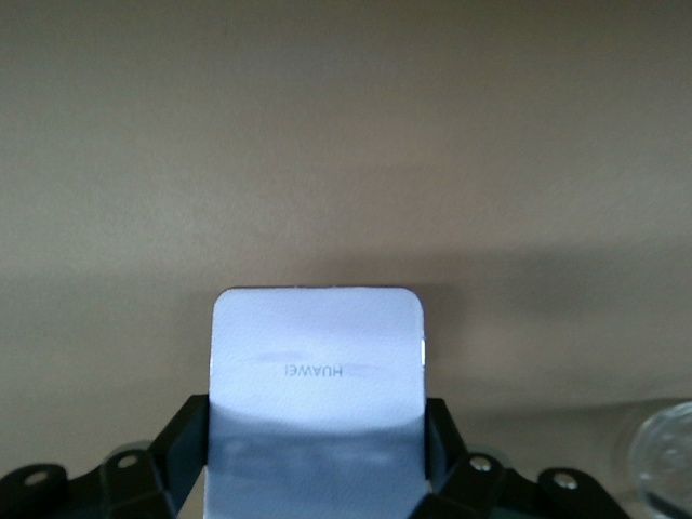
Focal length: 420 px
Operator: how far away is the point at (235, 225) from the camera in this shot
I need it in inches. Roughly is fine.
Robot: About 7 in.
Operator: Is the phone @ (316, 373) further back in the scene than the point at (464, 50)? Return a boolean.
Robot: False
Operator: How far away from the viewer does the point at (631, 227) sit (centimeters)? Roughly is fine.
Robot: About 18 cm.
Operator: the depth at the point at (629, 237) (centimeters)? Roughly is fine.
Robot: About 18 cm.
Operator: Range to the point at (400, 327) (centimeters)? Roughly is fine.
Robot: About 14 cm.
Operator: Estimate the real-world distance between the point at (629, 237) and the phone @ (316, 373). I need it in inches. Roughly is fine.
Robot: About 6 in.
